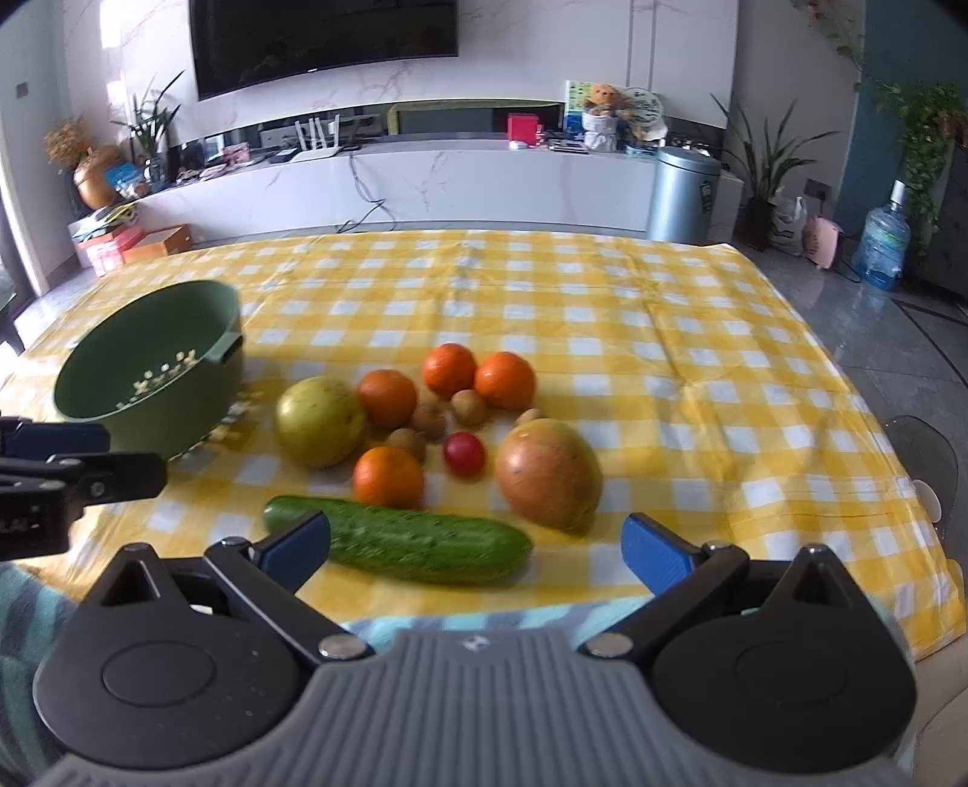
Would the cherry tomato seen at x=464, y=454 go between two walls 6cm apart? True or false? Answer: True.
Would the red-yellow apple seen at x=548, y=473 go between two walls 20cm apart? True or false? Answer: True.
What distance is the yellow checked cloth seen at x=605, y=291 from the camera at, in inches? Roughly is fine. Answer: 19in.
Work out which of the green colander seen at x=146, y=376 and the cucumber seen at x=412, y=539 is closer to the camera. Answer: The cucumber.
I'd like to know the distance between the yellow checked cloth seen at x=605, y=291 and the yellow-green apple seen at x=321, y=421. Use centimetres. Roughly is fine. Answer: 35cm.
